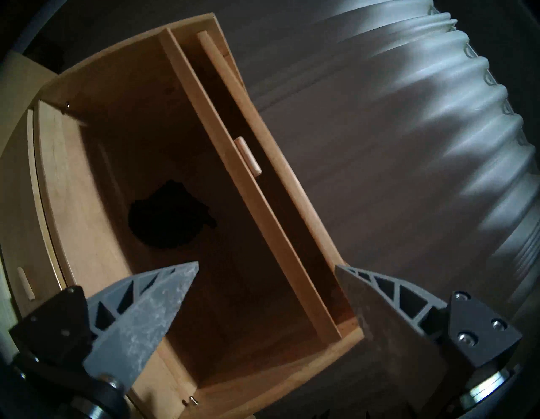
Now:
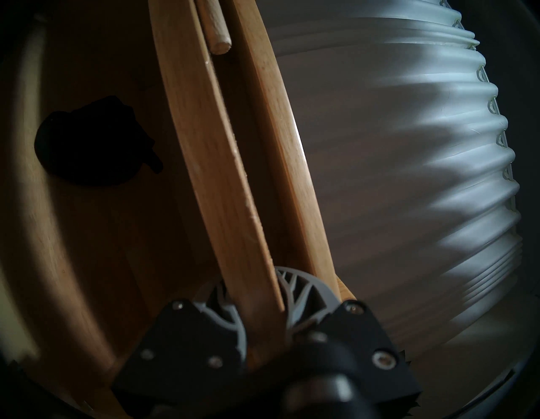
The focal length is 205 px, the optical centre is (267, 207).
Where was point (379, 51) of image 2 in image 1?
[368, 65]
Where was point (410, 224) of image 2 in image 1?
[444, 218]
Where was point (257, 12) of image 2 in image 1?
[263, 124]
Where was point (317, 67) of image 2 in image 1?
[316, 99]
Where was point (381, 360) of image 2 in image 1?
on the gripper
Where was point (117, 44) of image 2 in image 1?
[159, 138]
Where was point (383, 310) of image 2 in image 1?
hidden
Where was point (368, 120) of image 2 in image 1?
[376, 131]
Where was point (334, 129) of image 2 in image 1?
[346, 148]
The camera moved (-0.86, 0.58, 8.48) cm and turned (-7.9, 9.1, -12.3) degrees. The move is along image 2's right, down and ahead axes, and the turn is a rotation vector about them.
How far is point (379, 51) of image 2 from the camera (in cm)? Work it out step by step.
Same point in image 1: (368, 65)
Lens distortion: too large to triangulate
Depth ≈ 92.1 cm
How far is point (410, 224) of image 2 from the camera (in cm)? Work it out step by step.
Same point in image 1: (444, 218)
Lens distortion: too large to triangulate
Depth ≈ 103.5 cm
